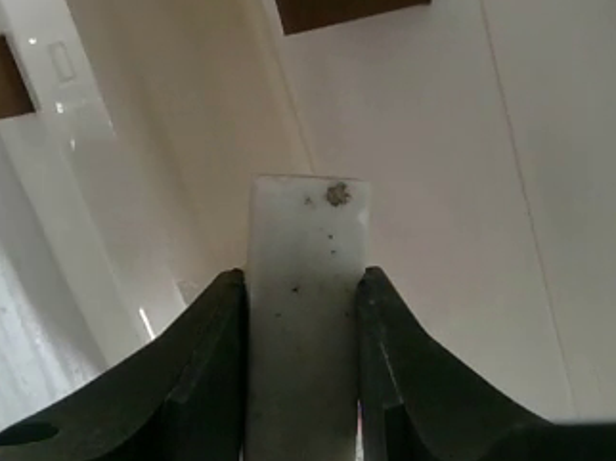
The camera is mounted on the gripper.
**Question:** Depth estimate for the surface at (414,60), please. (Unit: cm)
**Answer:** 15.7 centimetres.

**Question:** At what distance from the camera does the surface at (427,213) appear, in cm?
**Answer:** 17.9 centimetres.

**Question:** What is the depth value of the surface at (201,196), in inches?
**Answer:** 10.9 inches.

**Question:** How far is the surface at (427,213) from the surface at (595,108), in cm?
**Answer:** 6.0 centimetres.

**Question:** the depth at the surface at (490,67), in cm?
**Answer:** 14.1 centimetres.

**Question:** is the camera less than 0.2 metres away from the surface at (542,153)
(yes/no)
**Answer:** Yes.

